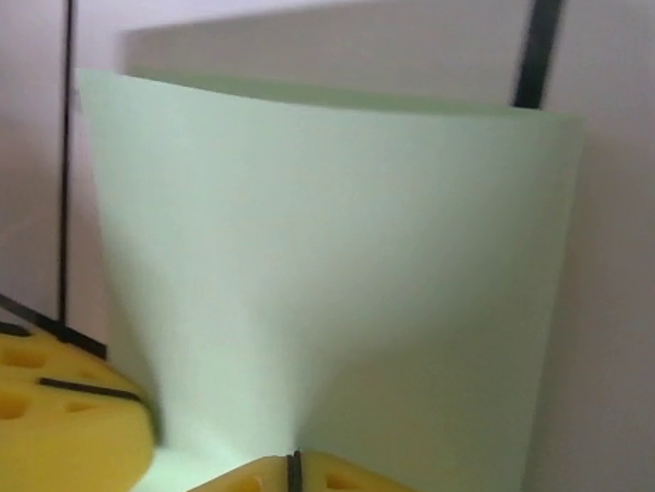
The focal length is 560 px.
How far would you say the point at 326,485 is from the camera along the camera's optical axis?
0.254 feet

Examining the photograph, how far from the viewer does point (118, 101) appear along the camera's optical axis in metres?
0.11

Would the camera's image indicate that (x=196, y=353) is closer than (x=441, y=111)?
No

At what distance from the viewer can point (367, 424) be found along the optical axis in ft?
0.28

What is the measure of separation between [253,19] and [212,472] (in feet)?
0.28

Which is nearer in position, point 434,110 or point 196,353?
point 434,110

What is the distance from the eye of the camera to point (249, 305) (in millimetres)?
97

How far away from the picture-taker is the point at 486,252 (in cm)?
7.5

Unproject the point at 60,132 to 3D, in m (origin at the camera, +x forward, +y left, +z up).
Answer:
(0.128, 0.063, 0.027)

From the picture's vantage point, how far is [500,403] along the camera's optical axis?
77 mm

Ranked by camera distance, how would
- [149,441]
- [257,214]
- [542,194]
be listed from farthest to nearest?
[149,441], [257,214], [542,194]

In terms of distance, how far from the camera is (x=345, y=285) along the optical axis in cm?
8.5

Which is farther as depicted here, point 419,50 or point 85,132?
point 85,132

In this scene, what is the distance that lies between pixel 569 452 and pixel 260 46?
0.257 ft

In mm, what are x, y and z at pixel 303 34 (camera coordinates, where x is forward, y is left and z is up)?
(92, 4, 34)

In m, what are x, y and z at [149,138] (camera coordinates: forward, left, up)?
(0.106, 0.034, 0.020)

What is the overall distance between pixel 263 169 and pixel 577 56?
46mm

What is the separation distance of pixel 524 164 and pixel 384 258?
2.2 centimetres

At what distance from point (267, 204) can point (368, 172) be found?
19mm

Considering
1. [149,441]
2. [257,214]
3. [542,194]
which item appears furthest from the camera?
[149,441]

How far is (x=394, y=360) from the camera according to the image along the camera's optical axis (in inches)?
3.27

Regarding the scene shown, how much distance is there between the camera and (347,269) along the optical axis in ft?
0.28
